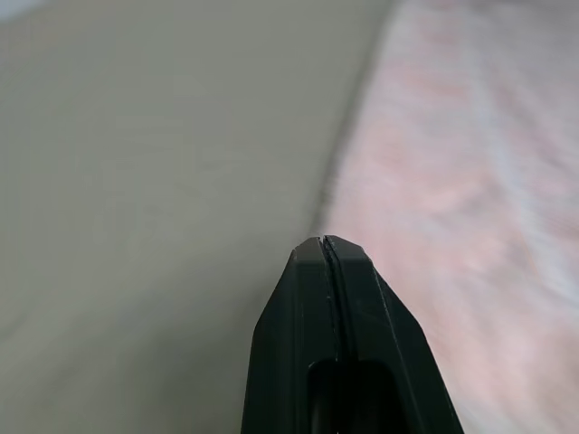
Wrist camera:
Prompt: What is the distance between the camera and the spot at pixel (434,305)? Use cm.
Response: 13.5 centimeters.

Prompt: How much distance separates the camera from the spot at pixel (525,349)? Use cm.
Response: Maybe 12.0 centimeters.

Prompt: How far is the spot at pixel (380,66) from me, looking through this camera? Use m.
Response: Roughly 0.238 meters from the viewpoint.

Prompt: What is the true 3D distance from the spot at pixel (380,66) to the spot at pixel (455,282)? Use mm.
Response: That's roughly 161 millimeters.

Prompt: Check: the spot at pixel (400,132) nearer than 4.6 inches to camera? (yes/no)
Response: No

